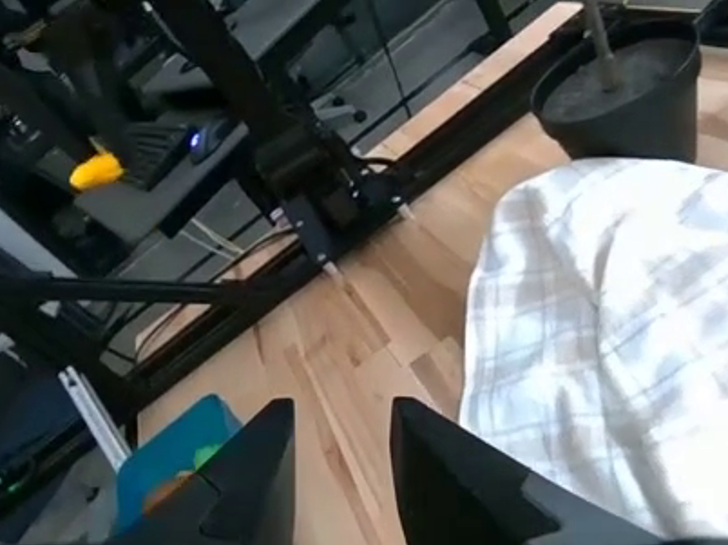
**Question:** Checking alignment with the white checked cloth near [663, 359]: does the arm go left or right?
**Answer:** My answer: right.

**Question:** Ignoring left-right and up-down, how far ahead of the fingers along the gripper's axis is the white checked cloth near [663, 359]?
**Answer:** The white checked cloth near [663, 359] is 23 cm ahead.

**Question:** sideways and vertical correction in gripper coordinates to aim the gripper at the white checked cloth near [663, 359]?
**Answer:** To center the white checked cloth near [663, 359] on the tool axis, the gripper moves 22 cm to the right and 9 cm down.

